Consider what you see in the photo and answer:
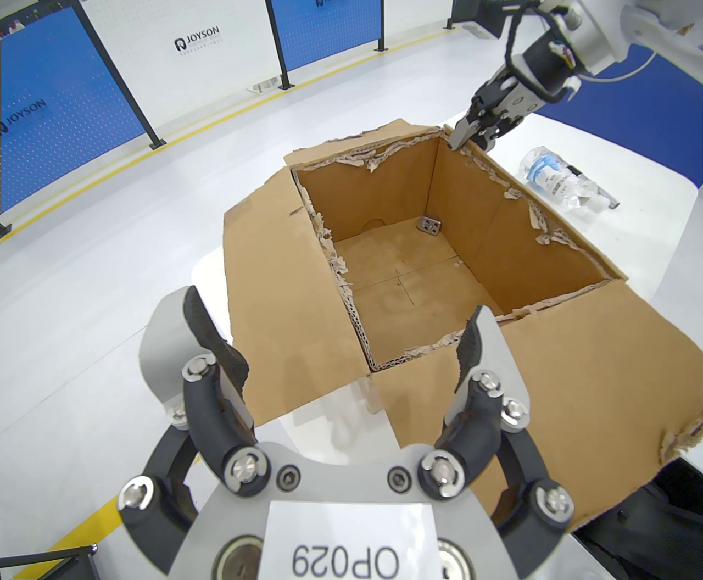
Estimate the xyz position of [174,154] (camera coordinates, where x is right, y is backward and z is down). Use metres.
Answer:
(-1.353, -2.064, -1.139)

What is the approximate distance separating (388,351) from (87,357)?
1.431 metres

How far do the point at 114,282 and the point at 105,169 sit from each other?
144.4 centimetres

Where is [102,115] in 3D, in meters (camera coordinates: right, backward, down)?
(-1.850, -1.869, -1.391)

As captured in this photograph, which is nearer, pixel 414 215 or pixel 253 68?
pixel 414 215

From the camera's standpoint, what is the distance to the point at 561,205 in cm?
49.7

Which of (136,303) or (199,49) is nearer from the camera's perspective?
(136,303)

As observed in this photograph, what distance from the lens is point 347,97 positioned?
233.1 centimetres

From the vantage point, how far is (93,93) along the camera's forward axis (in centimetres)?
174.6

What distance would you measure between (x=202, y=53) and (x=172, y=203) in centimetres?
145.3

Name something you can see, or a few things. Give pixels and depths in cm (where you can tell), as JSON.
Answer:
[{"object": "dark pen", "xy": [613, 203], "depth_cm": 48.5}, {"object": "clear plastic bottle", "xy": [554, 178]}]

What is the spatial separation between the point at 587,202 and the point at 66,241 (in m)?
2.550

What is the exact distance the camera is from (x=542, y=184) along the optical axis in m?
0.503

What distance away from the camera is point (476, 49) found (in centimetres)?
286.7

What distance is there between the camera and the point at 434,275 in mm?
427

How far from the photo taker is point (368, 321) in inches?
15.56

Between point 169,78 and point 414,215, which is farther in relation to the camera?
point 169,78

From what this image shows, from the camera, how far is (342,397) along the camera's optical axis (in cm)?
33.0
